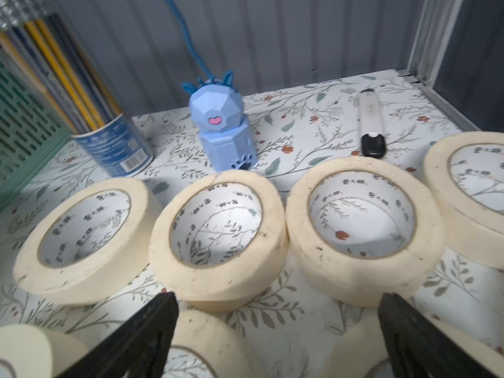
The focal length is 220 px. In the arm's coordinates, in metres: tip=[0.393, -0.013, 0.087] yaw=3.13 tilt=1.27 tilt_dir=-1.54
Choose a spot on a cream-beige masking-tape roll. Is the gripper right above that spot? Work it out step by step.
Cream-beige masking-tape roll: pixel (72, 245)
Where the gripper would land: (295, 348)
Offset right in the picture ≈ -0.231 m
Offset up in the picture ≈ 0.085 m
Picture right, in the arm's axes = (cos(yaw), sin(yaw)) = (cos(3.13), sin(3.13)) = (-1.000, 0.012)
Picture up, in the arm's axes = (-sin(yaw), cos(yaw)) = (-0.012, -1.000)
Move = offset right * picture right + offset up * picture up = -0.231 * (-1.000, 0.012) + 0.085 * (-0.012, -1.000) = (0.230, -0.088) m
Target = tip + move = (0.393, -0.013) + (0.230, -0.088) = (0.623, -0.101) m
Length of the move = sqrt(0.230^2 + (-0.088)^2) = 0.246 m
Lined up (within 0.02 m)? 0.246 >= 0.02, so no
